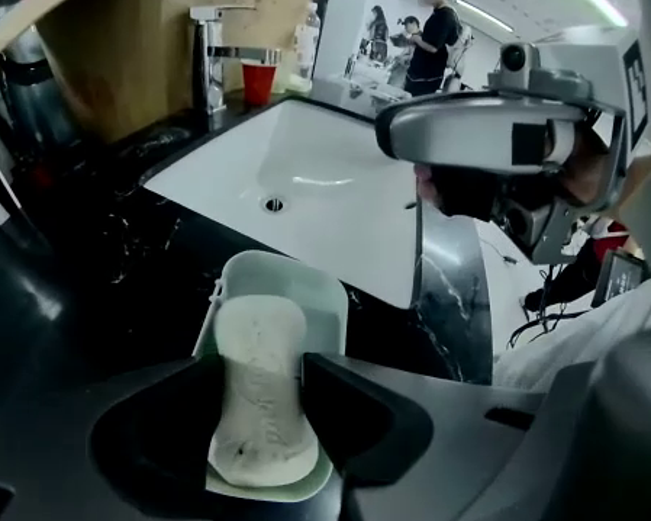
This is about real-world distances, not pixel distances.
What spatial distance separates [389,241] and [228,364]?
0.19 meters

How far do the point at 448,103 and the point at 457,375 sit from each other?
0.18 metres

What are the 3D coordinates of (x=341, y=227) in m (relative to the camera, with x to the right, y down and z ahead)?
(0.017, -0.034, 0.226)

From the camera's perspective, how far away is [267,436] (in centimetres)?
8.5

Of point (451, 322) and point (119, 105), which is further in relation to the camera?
point (119, 105)

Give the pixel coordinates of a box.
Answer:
(150, 19)

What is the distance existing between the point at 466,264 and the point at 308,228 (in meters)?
0.18

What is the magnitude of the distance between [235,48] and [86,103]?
0.43 metres

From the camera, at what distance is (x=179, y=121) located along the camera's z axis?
0.26 metres

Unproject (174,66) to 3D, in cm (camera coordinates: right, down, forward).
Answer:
(-21.9, -31.2, 21.4)

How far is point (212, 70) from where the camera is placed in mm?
240

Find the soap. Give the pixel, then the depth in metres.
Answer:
(258,376), 0.094 metres

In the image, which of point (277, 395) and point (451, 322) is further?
point (451, 322)

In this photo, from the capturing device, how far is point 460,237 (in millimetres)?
264

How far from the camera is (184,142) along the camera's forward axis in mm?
227

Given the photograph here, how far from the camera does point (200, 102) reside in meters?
0.28

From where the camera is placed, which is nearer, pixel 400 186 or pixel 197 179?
pixel 197 179

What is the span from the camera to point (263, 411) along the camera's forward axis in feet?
0.29

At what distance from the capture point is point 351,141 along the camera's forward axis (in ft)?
1.19

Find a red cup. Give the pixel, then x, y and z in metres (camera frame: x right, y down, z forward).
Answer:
[258, 84], at (-0.110, -0.336, 0.331)

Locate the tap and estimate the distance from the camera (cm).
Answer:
(206,50), 20.9 cm

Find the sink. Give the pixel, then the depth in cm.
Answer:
(313, 166), 28.6 cm
